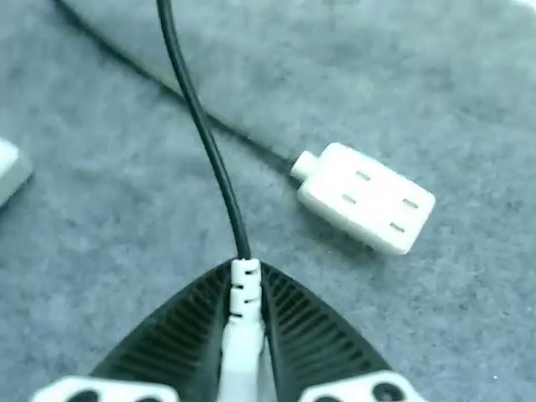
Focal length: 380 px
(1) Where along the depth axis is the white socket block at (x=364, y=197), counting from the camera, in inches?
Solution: Depth: 5.9 in.
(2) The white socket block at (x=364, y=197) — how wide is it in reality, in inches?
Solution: I'd put it at 1.2 in.
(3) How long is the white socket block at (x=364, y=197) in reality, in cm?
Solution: I'd say 5.7 cm.
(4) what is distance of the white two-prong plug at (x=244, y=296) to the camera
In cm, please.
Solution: Its depth is about 11.2 cm.
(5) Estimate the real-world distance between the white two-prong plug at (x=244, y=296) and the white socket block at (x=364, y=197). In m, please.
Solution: That's roughly 0.066 m.
